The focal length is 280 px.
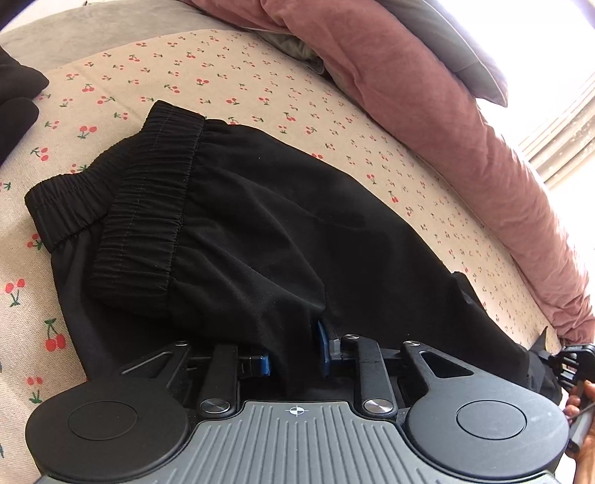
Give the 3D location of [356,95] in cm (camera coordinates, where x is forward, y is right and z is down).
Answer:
(42.2, 10.1, -28.6)

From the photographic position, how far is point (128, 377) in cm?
6.4

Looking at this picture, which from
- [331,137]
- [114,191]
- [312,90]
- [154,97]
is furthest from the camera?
[312,90]

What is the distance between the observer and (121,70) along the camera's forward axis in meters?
0.196

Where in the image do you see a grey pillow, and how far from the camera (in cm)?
[446,44], 36.7 cm

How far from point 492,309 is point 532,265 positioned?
0.332 metres

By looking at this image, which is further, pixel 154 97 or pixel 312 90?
pixel 312 90

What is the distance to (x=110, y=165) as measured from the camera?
0.132 meters

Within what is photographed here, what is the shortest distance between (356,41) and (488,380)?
48.6 cm

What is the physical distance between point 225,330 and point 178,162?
0.306 feet

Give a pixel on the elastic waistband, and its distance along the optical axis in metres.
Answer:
(148, 208), 0.120 metres

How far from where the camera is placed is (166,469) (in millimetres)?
38

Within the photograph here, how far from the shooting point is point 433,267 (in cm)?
17.6

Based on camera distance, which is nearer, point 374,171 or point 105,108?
point 105,108

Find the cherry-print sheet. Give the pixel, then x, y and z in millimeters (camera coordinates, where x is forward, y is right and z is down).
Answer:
(222, 82), at (269, -88, -206)

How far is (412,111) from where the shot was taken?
38.8cm

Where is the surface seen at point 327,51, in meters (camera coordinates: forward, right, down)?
(0.378, 0.050, -0.353)

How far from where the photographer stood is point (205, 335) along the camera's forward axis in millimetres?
107

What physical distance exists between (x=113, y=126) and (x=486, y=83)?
0.609 meters

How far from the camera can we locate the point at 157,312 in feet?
0.351
